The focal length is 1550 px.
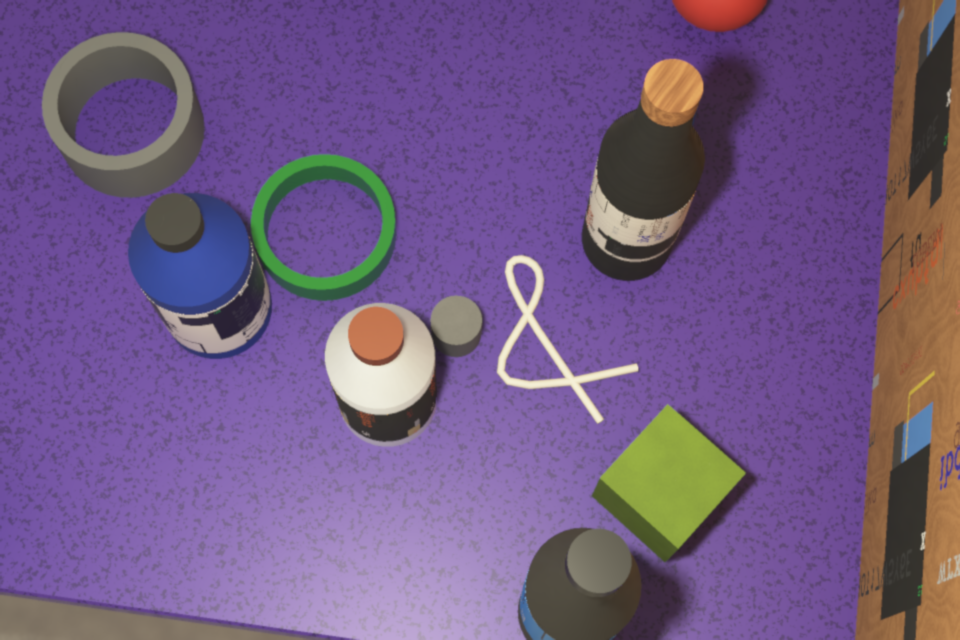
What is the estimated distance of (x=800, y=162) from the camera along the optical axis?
3.368 ft

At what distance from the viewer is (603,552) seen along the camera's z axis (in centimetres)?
72.1

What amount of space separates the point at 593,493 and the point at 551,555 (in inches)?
6.46

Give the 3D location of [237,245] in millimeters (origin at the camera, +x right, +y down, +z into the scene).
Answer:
(-137, -42, 877)

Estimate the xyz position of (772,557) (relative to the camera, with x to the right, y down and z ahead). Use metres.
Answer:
(0.180, 0.146, 0.952)

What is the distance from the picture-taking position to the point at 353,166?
3.269 ft

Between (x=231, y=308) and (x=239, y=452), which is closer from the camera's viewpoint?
(x=231, y=308)

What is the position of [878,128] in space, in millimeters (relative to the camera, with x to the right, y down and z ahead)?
(267, -128, 1034)

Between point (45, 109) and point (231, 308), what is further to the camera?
point (45, 109)

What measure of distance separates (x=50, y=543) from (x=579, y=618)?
0.358 metres

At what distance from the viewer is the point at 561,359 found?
3.220ft

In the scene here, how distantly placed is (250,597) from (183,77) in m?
0.330

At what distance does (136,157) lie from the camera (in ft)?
3.184

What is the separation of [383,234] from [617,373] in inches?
6.80

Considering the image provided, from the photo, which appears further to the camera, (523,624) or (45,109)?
(45,109)

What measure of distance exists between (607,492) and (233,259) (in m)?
0.258

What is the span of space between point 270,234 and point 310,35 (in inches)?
5.70

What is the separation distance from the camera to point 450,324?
3.153 feet

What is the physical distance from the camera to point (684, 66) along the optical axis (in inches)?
31.17

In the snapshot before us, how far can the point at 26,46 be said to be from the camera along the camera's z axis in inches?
41.11

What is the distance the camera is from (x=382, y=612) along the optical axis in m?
0.940
